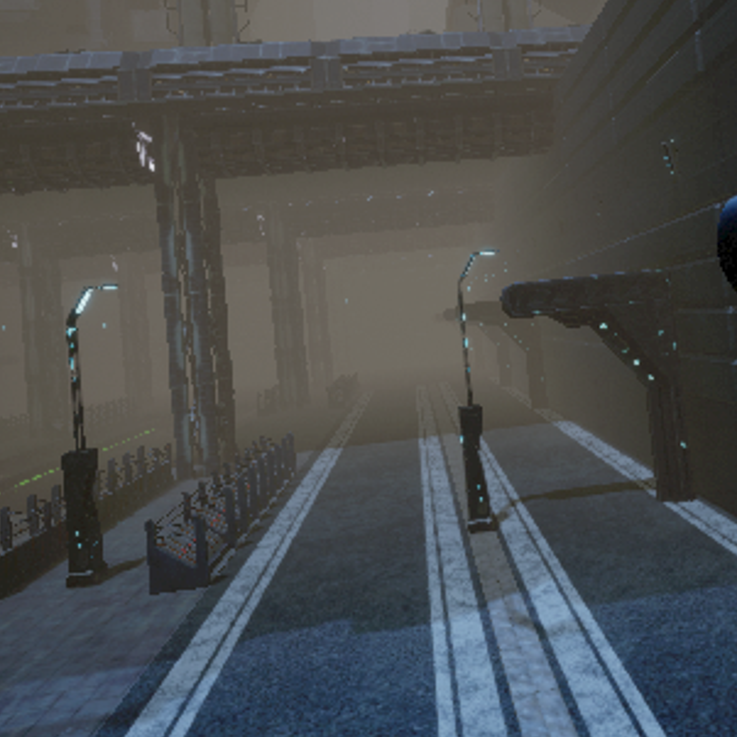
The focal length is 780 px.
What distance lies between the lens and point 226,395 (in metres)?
29.7

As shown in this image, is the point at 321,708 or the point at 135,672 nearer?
the point at 321,708

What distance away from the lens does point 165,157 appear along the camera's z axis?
1052 inches

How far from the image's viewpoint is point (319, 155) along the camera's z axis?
2659 cm

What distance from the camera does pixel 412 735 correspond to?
8.85 m

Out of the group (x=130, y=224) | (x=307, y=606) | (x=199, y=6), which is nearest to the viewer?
(x=307, y=606)

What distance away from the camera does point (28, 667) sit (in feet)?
42.1

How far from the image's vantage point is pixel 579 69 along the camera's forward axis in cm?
2147

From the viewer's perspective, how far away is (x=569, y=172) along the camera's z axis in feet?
80.0

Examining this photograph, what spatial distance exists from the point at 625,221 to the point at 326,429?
1992 cm

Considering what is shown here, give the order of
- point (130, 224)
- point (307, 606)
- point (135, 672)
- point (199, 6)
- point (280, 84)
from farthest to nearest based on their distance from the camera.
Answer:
point (130, 224) → point (199, 6) → point (280, 84) → point (307, 606) → point (135, 672)

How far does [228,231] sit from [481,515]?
34.1 metres

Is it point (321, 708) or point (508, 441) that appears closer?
point (321, 708)

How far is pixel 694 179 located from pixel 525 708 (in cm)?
1023

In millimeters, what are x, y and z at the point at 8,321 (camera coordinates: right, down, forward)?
(-29619, -4671, 73085)

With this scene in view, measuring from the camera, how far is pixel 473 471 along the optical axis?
1600 cm

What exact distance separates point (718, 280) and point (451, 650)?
7724mm

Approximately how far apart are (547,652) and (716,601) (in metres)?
2.66

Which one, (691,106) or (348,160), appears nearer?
(691,106)

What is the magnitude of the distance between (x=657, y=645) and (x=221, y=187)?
34.6m

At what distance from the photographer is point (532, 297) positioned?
16.0 meters

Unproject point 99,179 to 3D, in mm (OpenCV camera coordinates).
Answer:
(-8755, -6530, 27692)

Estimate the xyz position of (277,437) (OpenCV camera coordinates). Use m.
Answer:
(-3.58, 2.70, 35.86)
